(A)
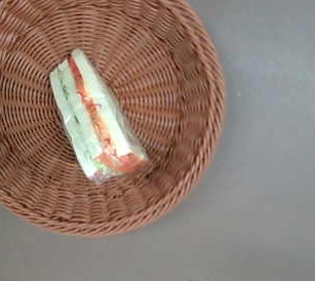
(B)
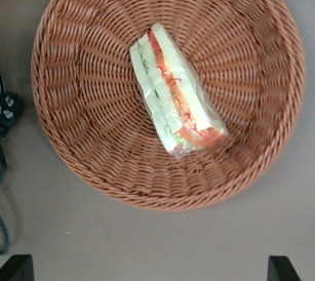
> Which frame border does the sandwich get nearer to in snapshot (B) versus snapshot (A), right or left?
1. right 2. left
1
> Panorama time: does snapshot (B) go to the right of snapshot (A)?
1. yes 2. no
2
